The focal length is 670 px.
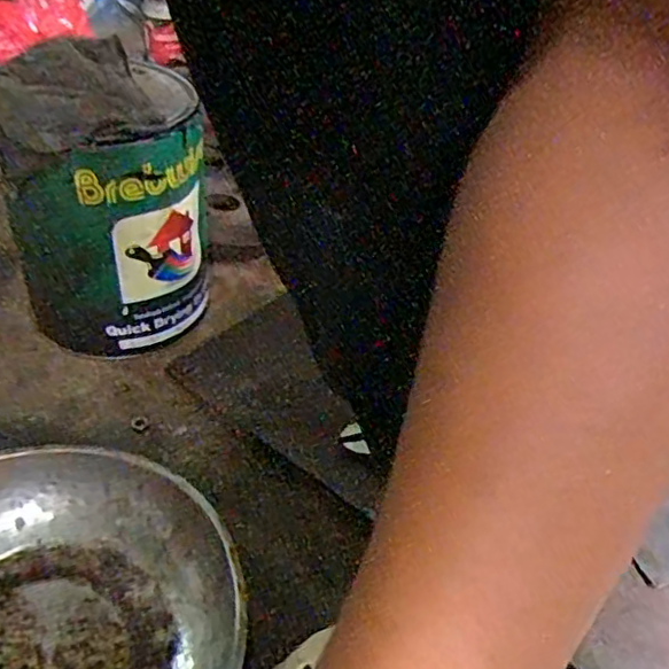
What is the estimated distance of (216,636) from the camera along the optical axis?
1.347 ft

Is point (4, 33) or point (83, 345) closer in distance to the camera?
point (83, 345)

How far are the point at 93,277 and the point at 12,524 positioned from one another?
210 mm

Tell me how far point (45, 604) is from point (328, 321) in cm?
31.0

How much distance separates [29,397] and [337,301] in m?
0.286

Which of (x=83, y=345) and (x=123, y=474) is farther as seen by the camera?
(x=83, y=345)

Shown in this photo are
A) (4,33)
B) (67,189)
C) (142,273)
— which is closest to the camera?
(67,189)

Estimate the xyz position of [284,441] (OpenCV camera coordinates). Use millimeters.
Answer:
(-42, 89, 558)

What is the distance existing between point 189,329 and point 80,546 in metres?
0.245

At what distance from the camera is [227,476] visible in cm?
53.1

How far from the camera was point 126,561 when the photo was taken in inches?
18.29

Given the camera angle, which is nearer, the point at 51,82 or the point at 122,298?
the point at 51,82

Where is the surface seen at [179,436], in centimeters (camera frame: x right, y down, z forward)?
(-13.0, 8.6, 56.3)

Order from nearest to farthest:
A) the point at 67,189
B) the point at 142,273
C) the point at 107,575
1. the point at 107,575
2. the point at 67,189
3. the point at 142,273

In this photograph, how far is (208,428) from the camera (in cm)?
57.1

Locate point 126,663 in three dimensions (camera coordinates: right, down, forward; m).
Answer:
(-0.129, 0.205, 0.416)

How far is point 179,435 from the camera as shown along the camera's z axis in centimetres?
56.4

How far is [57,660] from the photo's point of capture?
41.8 cm

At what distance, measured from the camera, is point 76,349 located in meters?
0.628

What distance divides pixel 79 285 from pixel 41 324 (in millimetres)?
67

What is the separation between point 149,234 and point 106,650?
0.312m

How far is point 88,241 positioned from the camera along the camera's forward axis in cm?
54.9

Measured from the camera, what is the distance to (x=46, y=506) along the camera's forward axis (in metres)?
0.476
